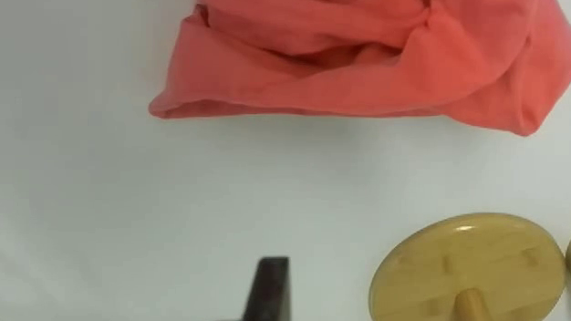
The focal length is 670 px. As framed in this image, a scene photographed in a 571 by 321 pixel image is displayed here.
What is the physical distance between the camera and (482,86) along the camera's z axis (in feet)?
0.97

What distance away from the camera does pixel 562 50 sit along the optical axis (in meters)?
0.33

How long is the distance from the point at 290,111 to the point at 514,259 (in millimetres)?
290

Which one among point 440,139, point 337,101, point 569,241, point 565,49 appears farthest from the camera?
point 569,241

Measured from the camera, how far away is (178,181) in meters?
0.47

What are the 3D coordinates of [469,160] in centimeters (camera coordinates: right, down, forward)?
(13.3, 0.0, 47.5)

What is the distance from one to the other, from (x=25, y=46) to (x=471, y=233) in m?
0.33

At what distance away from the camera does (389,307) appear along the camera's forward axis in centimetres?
54.3

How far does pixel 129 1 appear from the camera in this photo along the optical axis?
1.290 feet

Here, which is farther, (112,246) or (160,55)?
(112,246)

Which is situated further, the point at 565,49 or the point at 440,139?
the point at 440,139

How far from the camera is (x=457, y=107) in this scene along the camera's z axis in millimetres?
326

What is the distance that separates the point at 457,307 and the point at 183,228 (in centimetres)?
23.1

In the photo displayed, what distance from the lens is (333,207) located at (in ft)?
1.63

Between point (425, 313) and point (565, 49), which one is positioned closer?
point (565, 49)

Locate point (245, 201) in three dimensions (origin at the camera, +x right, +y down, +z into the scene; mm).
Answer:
(-28, 30, 488)

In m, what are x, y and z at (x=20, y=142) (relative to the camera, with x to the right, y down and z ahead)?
(-0.170, -0.011, 0.449)

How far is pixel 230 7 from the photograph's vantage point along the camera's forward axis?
12.86 inches

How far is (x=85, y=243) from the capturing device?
19.91 inches

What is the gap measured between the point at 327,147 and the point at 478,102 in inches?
6.08

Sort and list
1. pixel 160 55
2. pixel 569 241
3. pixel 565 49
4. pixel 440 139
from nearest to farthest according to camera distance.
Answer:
pixel 565 49, pixel 160 55, pixel 440 139, pixel 569 241

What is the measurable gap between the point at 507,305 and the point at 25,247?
1.262ft

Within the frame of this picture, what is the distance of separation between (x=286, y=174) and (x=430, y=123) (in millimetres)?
107
